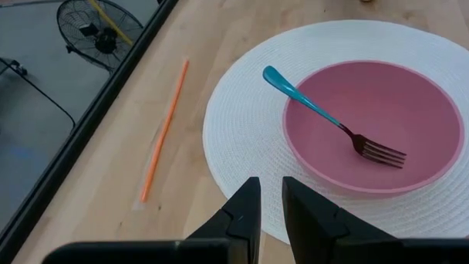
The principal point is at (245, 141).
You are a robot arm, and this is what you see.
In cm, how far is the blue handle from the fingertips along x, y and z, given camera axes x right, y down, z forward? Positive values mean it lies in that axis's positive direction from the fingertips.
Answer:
(1.6, -8.4, 13.7)
